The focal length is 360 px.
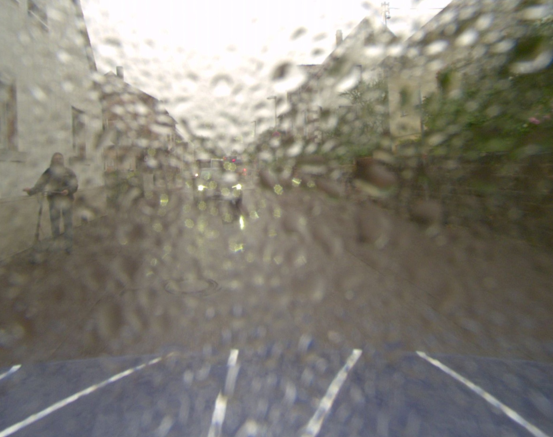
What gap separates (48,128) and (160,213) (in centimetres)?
566

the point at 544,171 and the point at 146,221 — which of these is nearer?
the point at 544,171

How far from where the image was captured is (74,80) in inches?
322

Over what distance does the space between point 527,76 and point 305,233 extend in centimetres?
522

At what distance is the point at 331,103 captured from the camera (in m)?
25.2

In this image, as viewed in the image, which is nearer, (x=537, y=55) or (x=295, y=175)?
(x=537, y=55)

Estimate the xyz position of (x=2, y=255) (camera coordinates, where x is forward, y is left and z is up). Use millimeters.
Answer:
(5368, 4322, -584)

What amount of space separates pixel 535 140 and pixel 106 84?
123 feet

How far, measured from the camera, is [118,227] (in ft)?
31.0

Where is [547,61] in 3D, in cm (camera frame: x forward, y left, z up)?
(677, -477, 284)

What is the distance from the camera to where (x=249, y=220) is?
10.5m

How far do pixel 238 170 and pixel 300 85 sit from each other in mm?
14584

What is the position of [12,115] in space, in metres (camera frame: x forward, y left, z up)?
(5.55, 4.53, 1.73)

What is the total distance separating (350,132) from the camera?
22802 millimetres

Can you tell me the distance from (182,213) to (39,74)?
6.57 meters

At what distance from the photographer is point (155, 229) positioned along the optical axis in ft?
30.6

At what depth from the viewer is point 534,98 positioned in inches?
323

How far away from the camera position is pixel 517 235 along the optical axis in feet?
20.7

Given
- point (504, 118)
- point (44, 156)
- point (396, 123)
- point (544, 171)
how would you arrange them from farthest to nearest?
point (396, 123) → point (504, 118) → point (44, 156) → point (544, 171)

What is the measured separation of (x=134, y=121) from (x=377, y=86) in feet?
80.8

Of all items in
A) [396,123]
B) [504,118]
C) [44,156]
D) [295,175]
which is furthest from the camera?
[295,175]

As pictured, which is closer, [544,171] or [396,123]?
[544,171]

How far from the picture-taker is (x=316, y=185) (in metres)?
20.0
